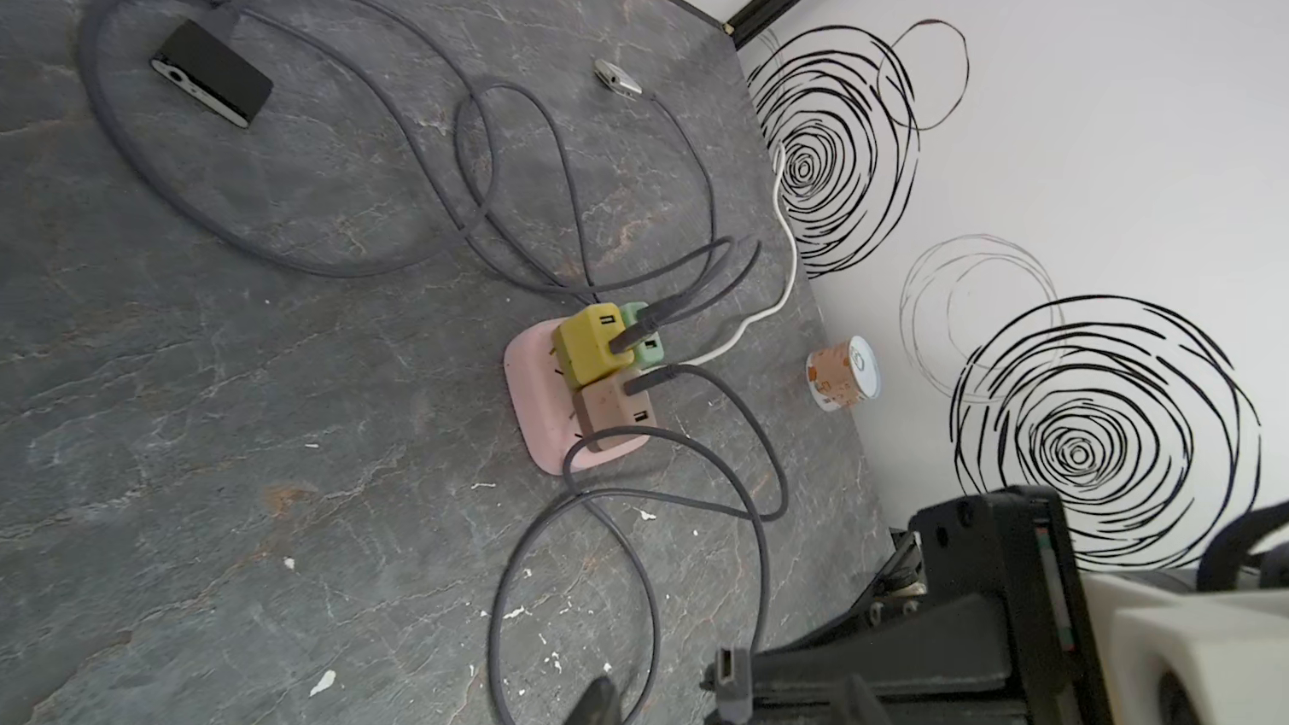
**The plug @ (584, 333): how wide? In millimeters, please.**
It's about 49 mm across.

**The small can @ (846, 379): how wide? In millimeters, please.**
It's about 87 mm across.

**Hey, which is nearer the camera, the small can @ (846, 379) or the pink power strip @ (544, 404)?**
It's the pink power strip.

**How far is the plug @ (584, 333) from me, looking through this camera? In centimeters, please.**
I'd estimate 36.4 cm.

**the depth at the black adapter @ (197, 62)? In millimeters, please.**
Maybe 282 mm.

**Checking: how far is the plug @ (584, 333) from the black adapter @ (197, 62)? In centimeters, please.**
Estimated: 22.4 cm.

